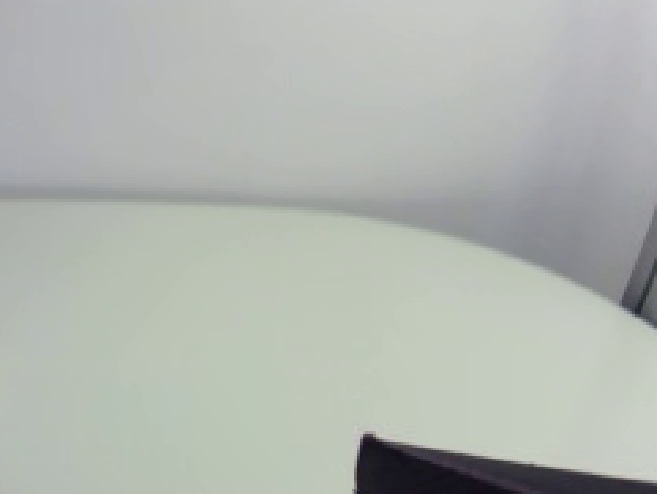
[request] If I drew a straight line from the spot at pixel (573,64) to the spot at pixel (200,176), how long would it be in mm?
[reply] A straight line from the spot at pixel (573,64) to the spot at pixel (200,176) would be 530 mm long.
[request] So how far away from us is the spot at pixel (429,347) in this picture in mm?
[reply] In this image, the depth of the spot at pixel (429,347) is roughly 545 mm.
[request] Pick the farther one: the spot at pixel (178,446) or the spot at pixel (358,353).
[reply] Comparing how far the spot at pixel (178,446) and the spot at pixel (358,353) are from the camera, the farther is the spot at pixel (358,353).
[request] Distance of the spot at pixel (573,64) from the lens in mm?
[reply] Along the camera's viewing axis, the spot at pixel (573,64) is 787 mm out.
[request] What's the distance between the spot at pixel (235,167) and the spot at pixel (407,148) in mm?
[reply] The spot at pixel (407,148) lies at a distance from the spot at pixel (235,167) of about 222 mm.
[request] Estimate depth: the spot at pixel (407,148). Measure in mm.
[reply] The depth of the spot at pixel (407,148) is 793 mm.
